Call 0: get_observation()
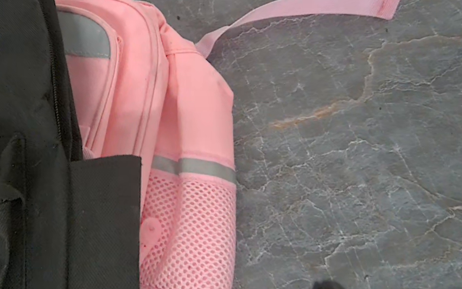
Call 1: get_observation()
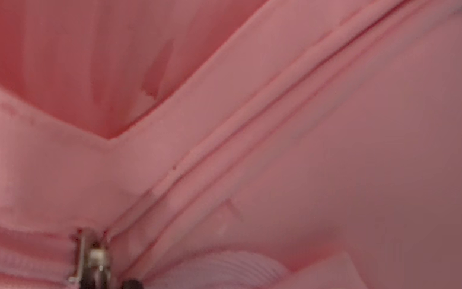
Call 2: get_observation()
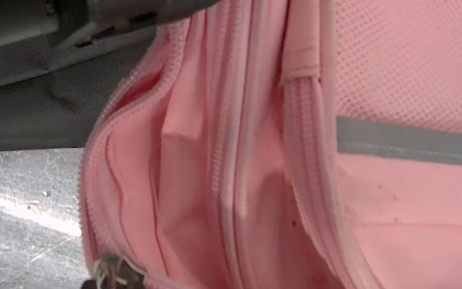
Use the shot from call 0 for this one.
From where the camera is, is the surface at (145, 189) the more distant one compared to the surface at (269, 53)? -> Nope.
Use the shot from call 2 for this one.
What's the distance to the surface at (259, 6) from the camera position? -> The camera is 131mm from the surface at (259, 6).
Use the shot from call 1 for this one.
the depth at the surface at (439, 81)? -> The depth is 107mm.
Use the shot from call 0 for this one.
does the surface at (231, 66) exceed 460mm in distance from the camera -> Nope.
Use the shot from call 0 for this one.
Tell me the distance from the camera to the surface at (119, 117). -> Around 272mm.
